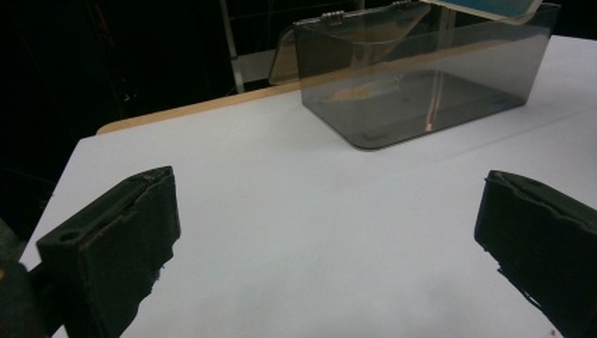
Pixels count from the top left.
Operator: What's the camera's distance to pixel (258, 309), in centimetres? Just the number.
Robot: 16.8
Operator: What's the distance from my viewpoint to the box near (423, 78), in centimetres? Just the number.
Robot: 26.8
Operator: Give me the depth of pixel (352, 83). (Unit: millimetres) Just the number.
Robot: 266
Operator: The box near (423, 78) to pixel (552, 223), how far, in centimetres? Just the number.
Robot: 22.8
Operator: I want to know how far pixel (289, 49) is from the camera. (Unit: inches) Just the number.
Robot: 16.6
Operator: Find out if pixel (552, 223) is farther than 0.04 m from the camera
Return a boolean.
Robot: true
